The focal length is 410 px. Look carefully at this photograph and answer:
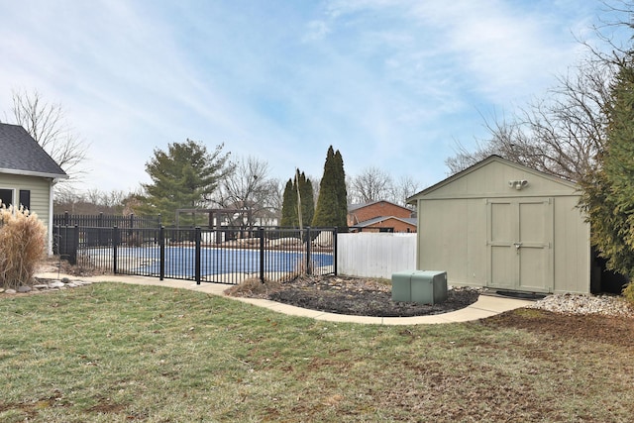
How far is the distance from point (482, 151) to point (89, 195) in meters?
32.3

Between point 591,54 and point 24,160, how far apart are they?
18.4 meters

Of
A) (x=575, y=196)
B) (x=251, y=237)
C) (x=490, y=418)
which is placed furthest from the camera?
(x=251, y=237)

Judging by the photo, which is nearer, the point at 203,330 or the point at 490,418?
the point at 490,418

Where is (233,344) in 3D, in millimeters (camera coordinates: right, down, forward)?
(-933, 1480, 4566)

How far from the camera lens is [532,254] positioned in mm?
7645

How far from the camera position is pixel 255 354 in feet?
14.0

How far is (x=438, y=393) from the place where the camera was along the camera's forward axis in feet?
10.6

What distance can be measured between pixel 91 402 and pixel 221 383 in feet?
3.17

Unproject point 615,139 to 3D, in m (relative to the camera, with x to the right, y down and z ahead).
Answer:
(4.40, -1.07, 6.03)

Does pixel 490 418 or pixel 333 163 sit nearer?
pixel 490 418

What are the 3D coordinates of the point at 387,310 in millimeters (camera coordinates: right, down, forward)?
(1071, 1498, 6191)

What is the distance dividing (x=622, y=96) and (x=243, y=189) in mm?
29925

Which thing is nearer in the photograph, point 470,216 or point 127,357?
point 127,357

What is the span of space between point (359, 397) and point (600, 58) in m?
13.6

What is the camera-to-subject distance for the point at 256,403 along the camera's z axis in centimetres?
307

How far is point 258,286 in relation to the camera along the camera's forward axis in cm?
763

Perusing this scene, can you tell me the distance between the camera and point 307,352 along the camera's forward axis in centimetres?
433

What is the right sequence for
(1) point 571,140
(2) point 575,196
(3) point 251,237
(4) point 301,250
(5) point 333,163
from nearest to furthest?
1. (2) point 575,196
2. (4) point 301,250
3. (3) point 251,237
4. (1) point 571,140
5. (5) point 333,163

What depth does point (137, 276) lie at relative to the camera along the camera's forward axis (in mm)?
9617

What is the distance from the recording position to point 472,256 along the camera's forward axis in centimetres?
828

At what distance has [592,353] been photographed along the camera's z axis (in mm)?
4230

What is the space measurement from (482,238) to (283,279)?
165 inches
